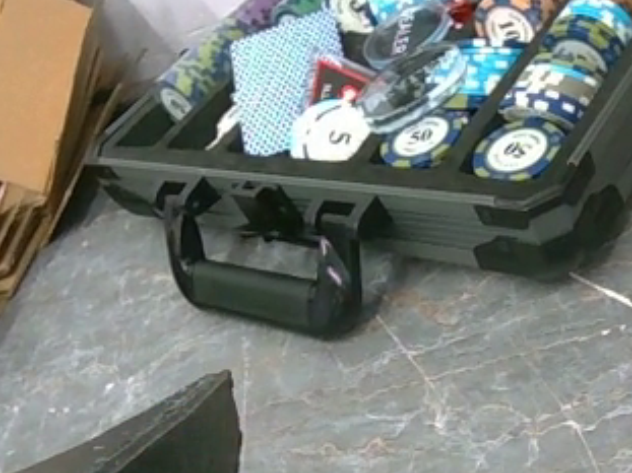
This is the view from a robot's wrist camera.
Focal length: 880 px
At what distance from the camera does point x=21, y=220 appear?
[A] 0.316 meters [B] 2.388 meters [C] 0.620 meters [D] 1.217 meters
[C] 0.620 meters
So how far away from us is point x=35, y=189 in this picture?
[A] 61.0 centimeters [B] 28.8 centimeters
[A] 61.0 centimeters
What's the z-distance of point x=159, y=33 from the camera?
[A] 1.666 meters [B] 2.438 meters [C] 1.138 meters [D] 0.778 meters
[D] 0.778 meters
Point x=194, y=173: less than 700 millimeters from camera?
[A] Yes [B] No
[A] Yes
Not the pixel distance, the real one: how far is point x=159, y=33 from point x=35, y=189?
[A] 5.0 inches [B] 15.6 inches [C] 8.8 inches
[C] 8.8 inches
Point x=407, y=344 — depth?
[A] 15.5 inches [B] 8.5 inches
[A] 15.5 inches
